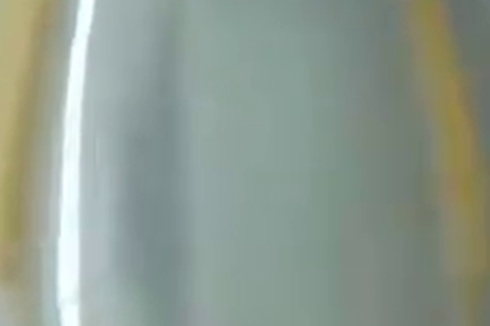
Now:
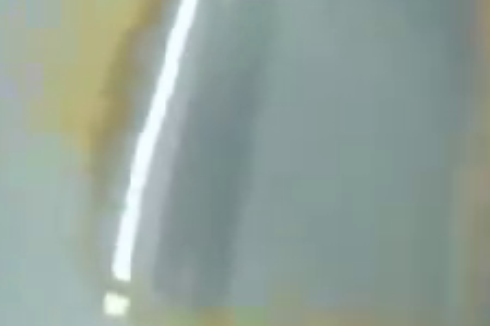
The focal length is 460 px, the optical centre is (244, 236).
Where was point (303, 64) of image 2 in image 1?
out of view
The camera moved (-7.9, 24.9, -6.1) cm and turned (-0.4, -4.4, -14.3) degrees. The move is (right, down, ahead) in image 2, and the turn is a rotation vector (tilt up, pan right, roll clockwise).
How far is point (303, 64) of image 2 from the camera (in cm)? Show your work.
Same point in image 1: out of view, so can't triangulate
Depth ≈ 22.8 cm
